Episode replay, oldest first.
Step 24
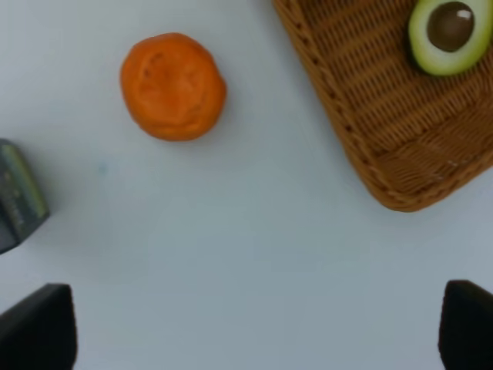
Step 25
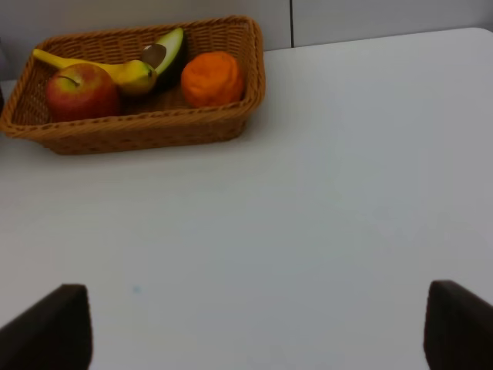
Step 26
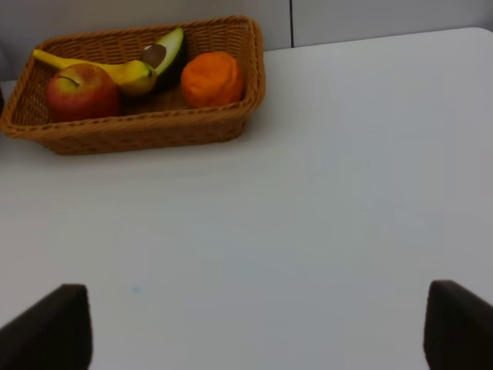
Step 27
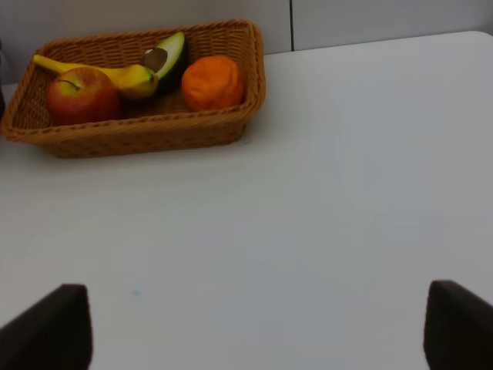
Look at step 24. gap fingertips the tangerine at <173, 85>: 8.3 in
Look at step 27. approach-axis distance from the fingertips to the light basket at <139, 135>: 15.4 in
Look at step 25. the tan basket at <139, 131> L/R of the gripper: left
